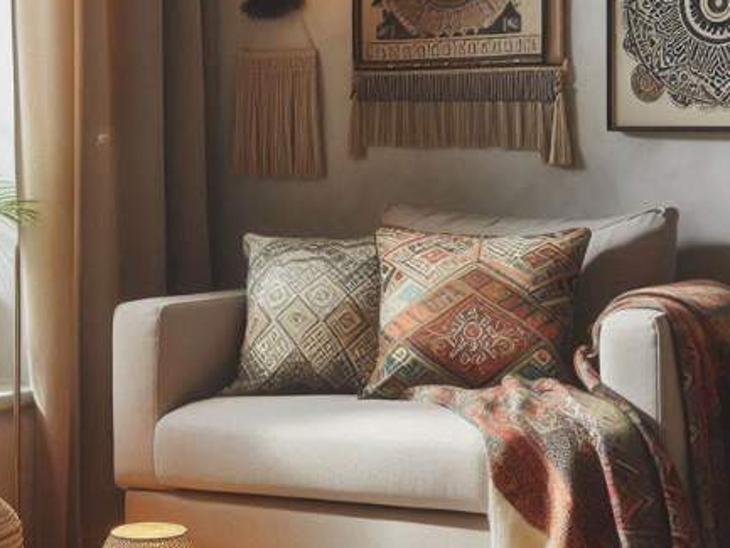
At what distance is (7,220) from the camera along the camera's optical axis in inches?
152

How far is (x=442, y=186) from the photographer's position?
4.10 m

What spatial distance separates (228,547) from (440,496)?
505mm

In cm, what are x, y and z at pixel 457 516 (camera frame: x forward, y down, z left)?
(318, 45, -17)

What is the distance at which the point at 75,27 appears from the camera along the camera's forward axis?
12.5ft

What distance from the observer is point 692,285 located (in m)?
3.44

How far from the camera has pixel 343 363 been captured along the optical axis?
12.0 ft

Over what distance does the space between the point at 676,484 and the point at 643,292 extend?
0.41 metres

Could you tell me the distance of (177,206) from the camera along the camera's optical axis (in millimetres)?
4258

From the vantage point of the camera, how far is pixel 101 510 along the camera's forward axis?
3918 mm

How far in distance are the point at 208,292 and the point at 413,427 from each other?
3.65 feet

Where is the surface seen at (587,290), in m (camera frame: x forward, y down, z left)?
(3.63, 0.04, -0.48)

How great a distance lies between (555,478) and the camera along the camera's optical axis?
10.00 ft

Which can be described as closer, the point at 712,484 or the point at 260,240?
the point at 712,484

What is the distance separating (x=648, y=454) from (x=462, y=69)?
1.30 metres

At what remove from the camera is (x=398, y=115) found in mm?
4135

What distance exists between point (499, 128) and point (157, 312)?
975mm

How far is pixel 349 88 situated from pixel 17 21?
84 cm

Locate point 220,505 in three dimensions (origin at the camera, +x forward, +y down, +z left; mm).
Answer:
(3414, 461, 289)

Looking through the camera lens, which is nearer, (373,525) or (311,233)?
(373,525)

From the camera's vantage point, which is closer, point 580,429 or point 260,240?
point 580,429
